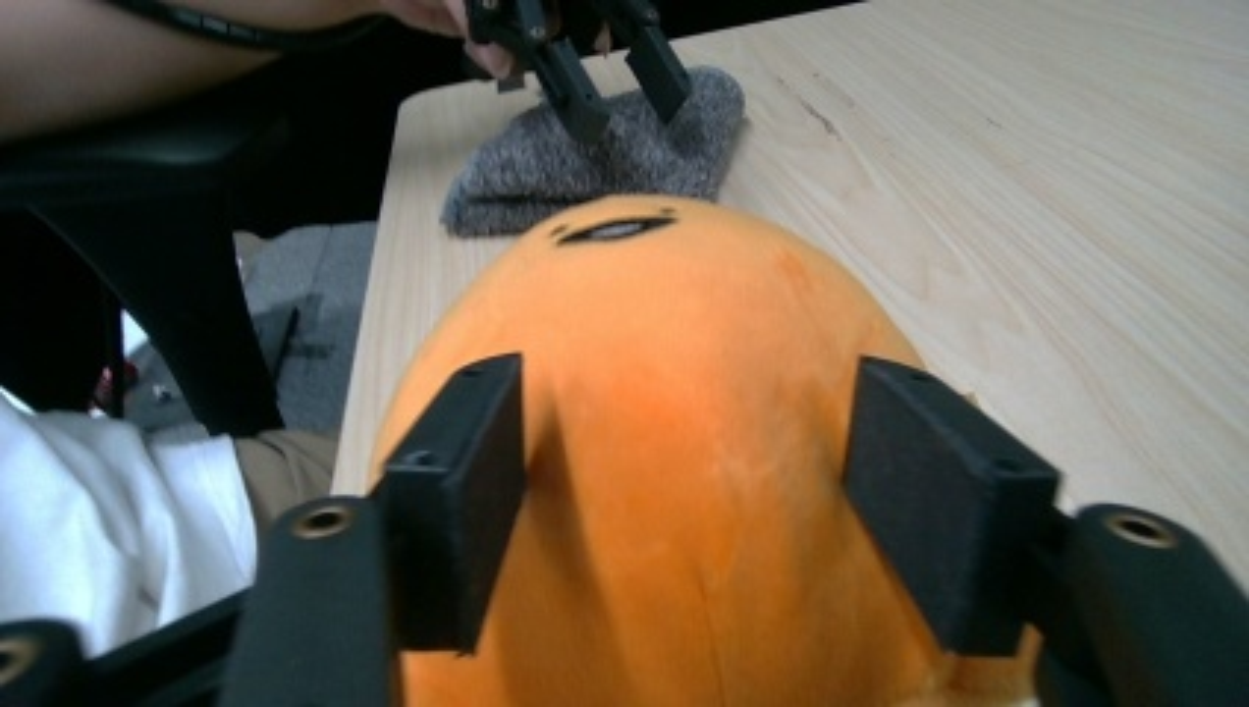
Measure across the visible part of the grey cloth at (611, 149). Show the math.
Physical size ≈ 15.2 cm
Endpoints: (462, 174), (738, 128)
Size in pixels = √((738 − 462)² + (174 − 128)²) = 280 px
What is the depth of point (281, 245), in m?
1.659
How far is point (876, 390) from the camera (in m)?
0.090
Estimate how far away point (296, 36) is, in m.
0.352
